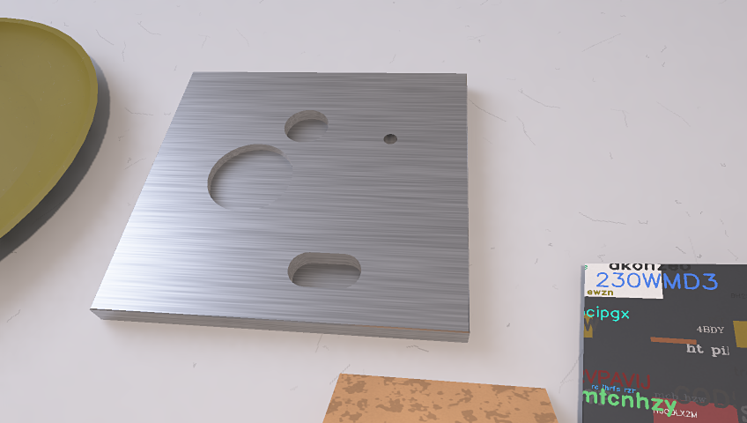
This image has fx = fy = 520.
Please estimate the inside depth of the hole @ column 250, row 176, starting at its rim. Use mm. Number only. 4
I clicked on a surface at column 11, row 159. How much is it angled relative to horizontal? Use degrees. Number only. 0
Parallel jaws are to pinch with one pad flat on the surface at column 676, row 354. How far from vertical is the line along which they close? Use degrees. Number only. 19
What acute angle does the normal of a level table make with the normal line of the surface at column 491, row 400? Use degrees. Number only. 43
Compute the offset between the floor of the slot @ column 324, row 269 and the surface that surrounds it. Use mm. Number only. 9
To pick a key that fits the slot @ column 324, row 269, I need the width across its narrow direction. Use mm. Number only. 16
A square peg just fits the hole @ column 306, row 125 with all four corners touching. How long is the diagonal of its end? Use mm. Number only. 23
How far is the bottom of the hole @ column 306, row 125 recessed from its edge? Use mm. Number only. 6
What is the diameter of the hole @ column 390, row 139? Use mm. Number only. 7
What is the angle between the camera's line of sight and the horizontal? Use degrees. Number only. 55
